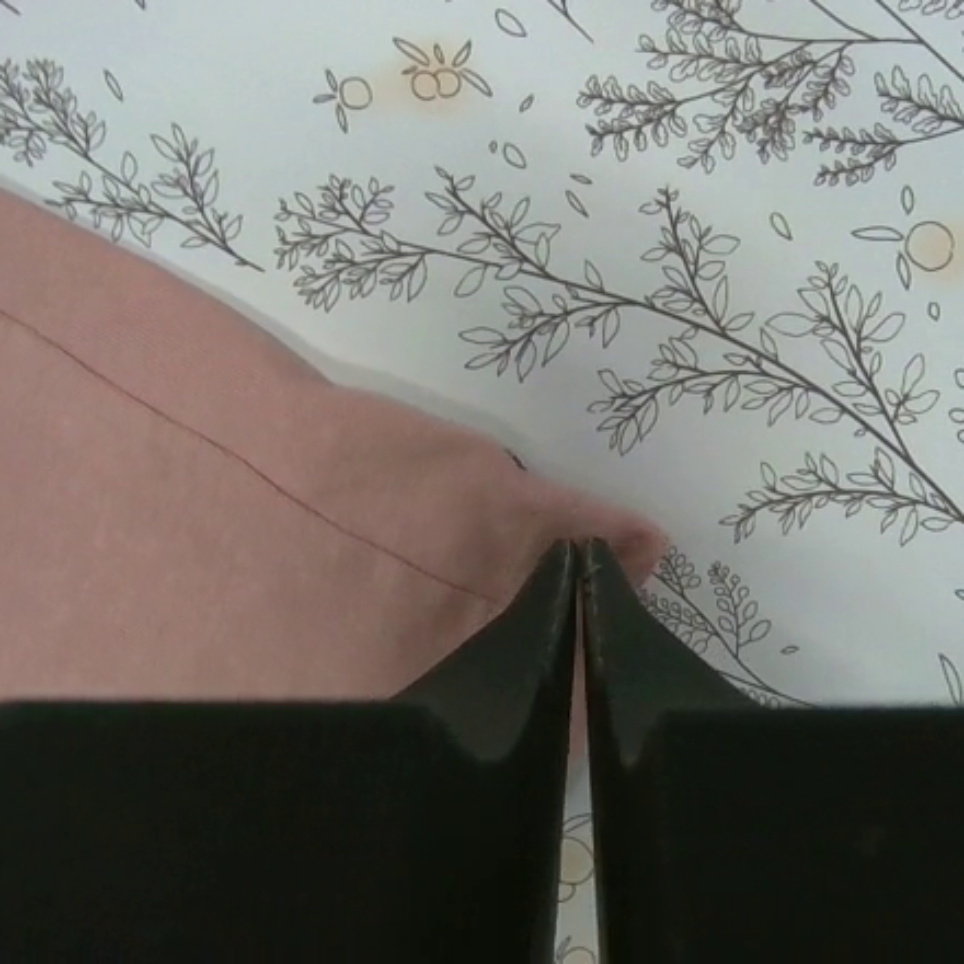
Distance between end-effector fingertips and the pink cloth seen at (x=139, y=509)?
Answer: Approximately 0.081 m.
